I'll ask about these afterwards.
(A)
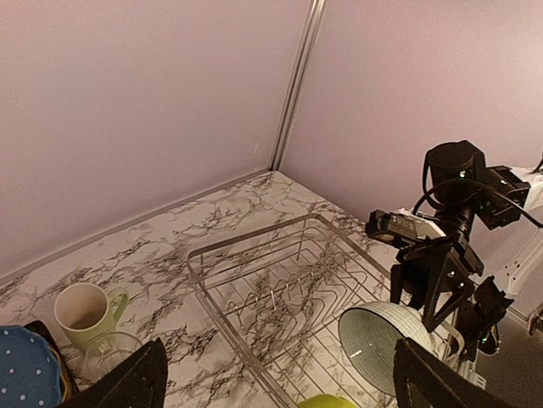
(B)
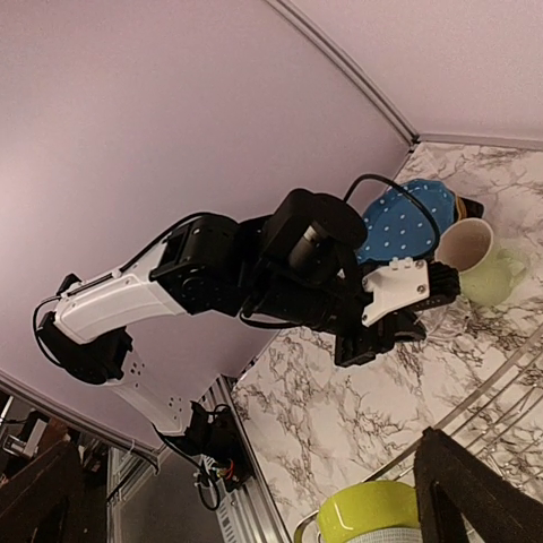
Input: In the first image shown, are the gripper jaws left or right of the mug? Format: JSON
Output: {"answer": "right"}
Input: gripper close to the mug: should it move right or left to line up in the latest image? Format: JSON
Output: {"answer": "right"}
